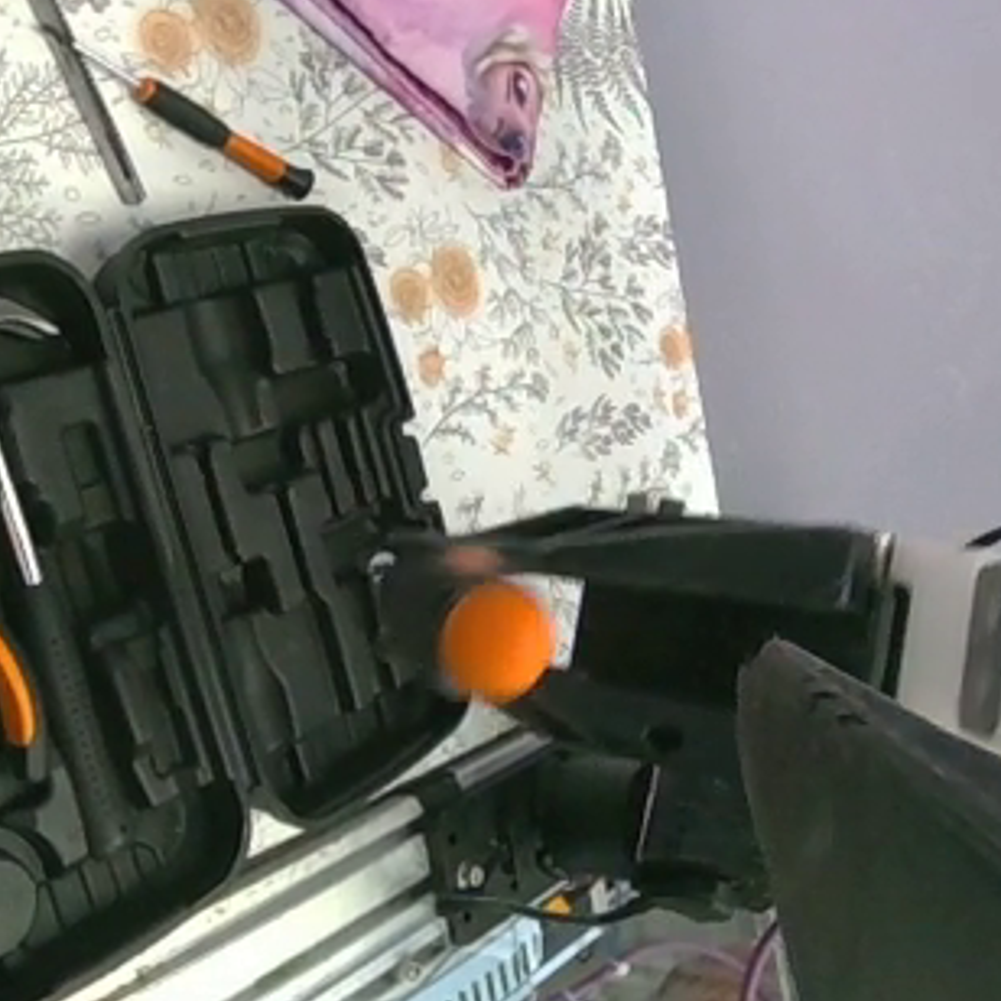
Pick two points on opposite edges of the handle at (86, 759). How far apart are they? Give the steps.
Physical size ~ 10.2 cm
Endpoints: (32, 590), (116, 853)
Size in the image = sqrt((116 - 32)**2 + (853 - 590)**2) = 276 px
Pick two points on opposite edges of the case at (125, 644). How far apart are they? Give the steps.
Physical size ~ 25.3 cm
Endpoints: (8, 255), (202, 899)
Size in the image = sqrt((202 - 8)**2 + (899 - 255)**2) = 673 px
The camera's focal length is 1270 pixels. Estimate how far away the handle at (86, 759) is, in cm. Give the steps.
Depth = focal length * physical size / size in the image = 1270 * 10.2 / 276 = 46.9 cm
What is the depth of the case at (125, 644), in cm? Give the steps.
Depth = focal length * physical size / size in the image = 1270 * 25.3 / 673 = 47.7 cm
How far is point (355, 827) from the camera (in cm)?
59.1
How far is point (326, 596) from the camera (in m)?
0.555
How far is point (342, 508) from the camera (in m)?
0.568
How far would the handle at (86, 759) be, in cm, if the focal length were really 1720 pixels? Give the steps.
Depth = focal length * physical size / size in the image = 1720 * 10.2 / 276 = 63.6 cm
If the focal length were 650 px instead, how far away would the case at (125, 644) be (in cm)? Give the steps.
Depth = focal length * physical size / size in the image = 650 * 25.3 / 673 = 24.4 cm
